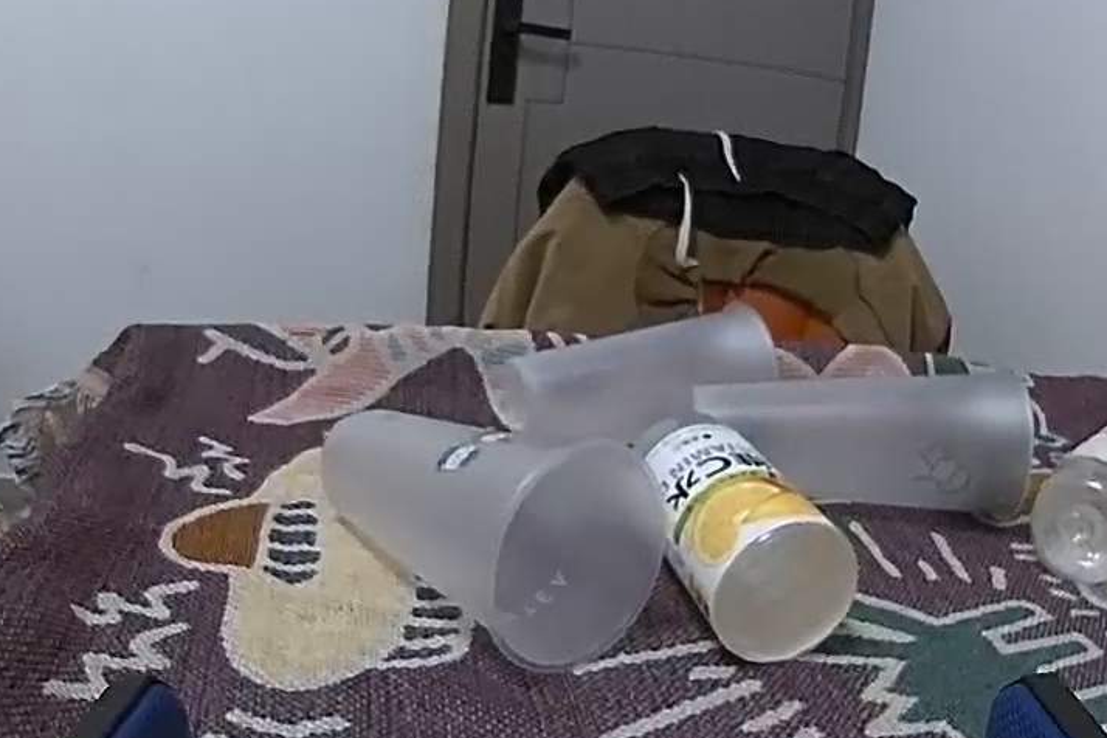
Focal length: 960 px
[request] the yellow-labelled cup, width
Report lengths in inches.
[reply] 2.3 in.
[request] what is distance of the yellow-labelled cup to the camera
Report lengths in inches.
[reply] 13.4 in.
